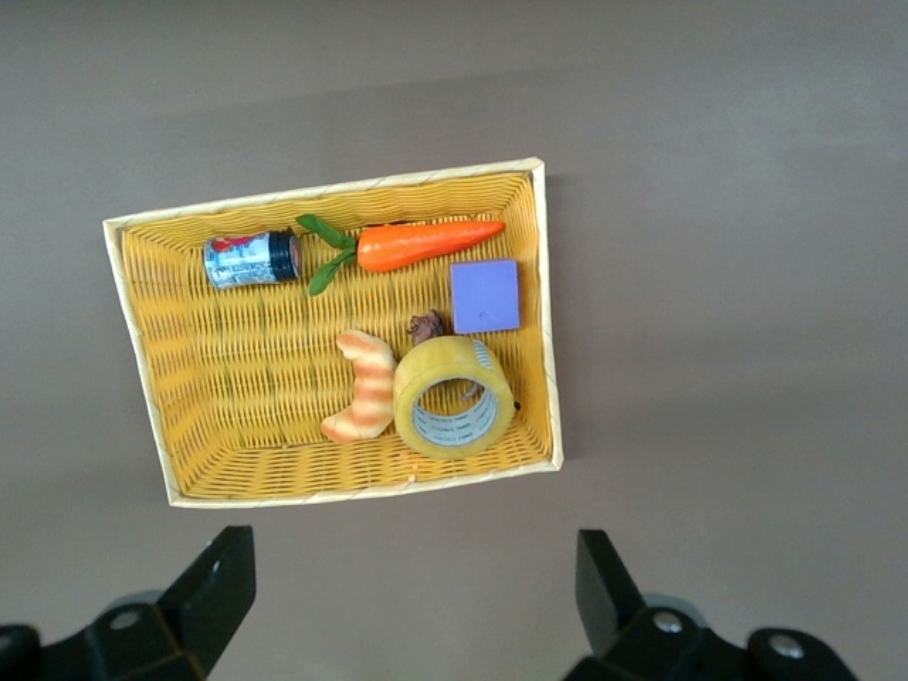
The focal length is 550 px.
Input: At which pixel can you see the tape, and how far away, in cm?
Output: 422,388, 49.0 centimetres
